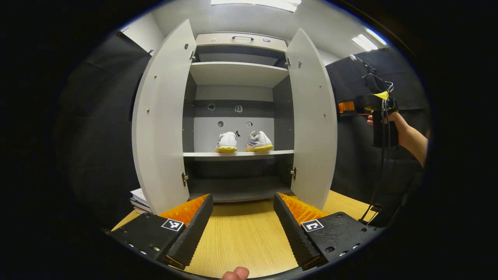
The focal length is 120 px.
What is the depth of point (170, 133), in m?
0.314
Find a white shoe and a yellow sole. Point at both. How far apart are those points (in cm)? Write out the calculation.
White shoe: pixel (260, 144), depth ≈ 41.5 cm
Yellow sole: pixel (223, 149), depth ≈ 40.9 cm
Offset in the image plane ≈ 12.2 cm
Depth offset = 41.5 - 40.9 = 0.6 cm
Straight-line distance = sqrt(offset in the image plane^2 + depth offset^2) = sqrt(12.2^2 + 0.6^2) = 12.2 cm
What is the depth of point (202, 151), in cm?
69.1
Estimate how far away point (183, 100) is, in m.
0.408
